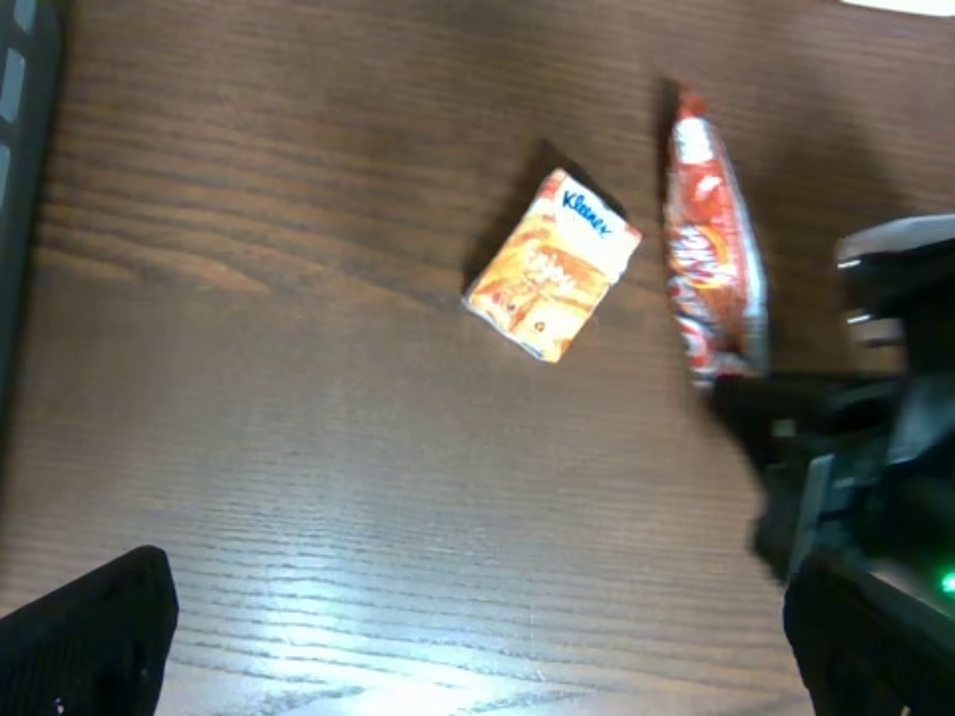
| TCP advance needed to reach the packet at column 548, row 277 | 20 centimeters. |
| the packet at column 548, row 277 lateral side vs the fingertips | Right. |
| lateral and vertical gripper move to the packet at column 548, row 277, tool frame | Right 3 centimeters / down 2 centimeters. |
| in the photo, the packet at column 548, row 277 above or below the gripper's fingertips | Above. |
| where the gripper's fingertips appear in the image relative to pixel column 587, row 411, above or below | Below. |
